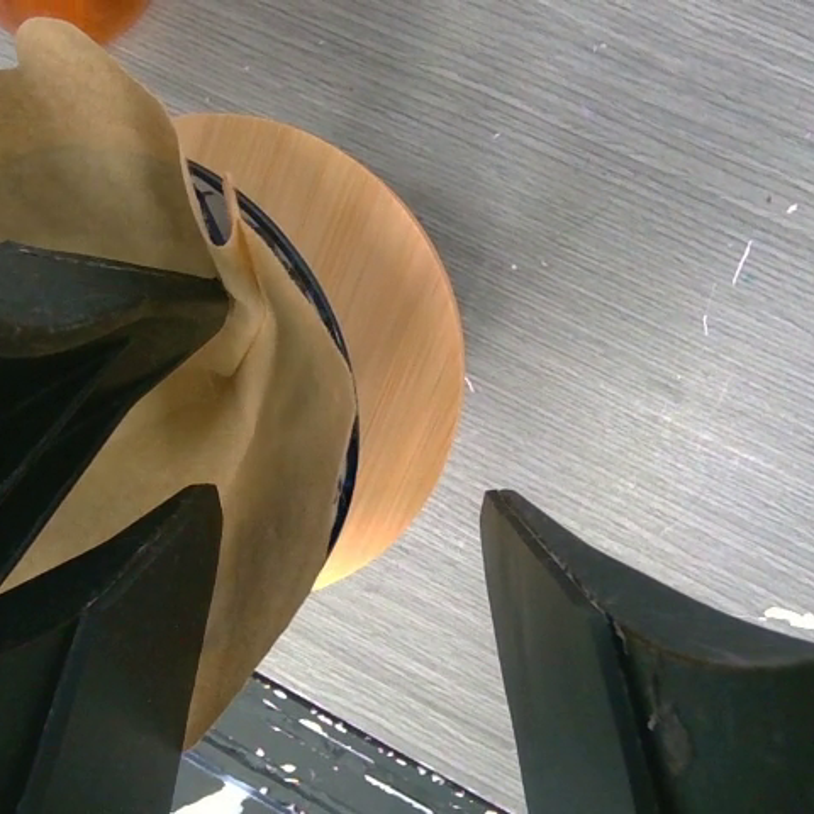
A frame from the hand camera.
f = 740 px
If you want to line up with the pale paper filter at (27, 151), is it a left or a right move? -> left
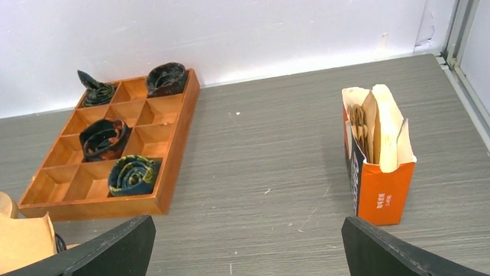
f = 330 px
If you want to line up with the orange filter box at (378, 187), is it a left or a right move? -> right
